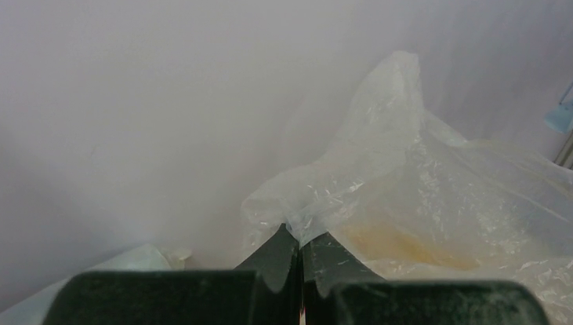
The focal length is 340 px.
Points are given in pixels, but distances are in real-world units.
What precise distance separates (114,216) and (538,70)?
757mm

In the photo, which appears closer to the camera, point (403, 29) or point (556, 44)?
point (403, 29)

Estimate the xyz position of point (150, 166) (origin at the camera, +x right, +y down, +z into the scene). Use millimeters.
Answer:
(-189, 5, 479)

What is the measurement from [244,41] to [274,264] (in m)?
0.379

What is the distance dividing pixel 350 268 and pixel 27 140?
46.6 cm

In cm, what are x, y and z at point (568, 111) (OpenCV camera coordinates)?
(30.6, -5.5, 35.0)

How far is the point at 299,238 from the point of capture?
0.105m

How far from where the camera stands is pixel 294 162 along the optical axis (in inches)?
21.62

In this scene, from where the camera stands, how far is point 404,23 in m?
0.464

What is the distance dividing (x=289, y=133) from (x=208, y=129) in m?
0.119

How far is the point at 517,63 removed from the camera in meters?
0.564

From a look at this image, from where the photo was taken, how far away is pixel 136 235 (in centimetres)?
54.0

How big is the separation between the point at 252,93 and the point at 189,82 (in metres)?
0.081

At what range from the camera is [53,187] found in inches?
17.97

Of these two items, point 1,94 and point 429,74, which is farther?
point 429,74

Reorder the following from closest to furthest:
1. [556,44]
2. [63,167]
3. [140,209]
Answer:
1. [63,167]
2. [140,209]
3. [556,44]

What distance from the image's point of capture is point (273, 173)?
0.550m

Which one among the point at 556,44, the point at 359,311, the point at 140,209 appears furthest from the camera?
the point at 556,44

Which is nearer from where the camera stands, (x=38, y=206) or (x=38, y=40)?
(x=38, y=40)

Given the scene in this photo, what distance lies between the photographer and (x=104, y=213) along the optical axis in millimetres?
502

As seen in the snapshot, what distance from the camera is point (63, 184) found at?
1.504 ft

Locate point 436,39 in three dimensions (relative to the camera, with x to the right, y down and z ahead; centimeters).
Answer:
(22.2, -18.2, 49.3)

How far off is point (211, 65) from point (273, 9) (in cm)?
10.1
